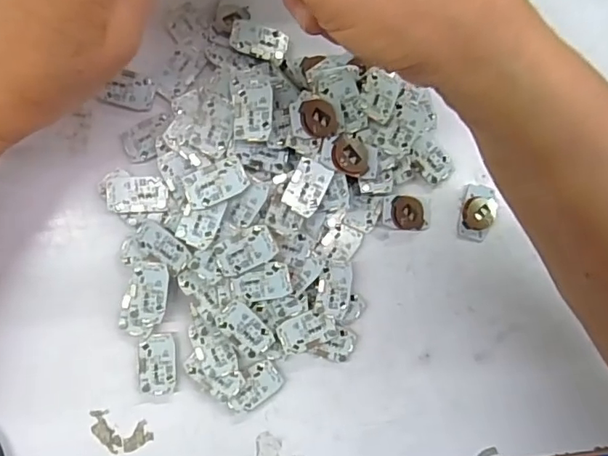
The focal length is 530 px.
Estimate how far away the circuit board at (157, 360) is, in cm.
26.9
